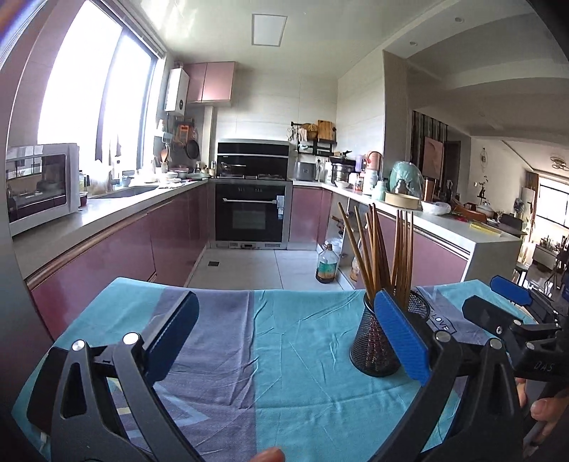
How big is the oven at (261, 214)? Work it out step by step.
True size ≈ 81.8 cm
Opposite edges: (214, 213), (289, 215)
Size in pixels = √((289 - 214)² + (215 - 213)²) = 75 px
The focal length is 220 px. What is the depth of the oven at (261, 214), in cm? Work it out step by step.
Distance = focal length · true size / size in pixels = 220 · 81.8 / 75 = 239.9 cm
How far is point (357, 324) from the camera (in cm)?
32.1
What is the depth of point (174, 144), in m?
2.202
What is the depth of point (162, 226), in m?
1.054
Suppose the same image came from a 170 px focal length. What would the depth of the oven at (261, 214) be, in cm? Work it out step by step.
Distance = focal length · true size / size in pixels = 170 · 81.8 / 75 = 185.4 cm
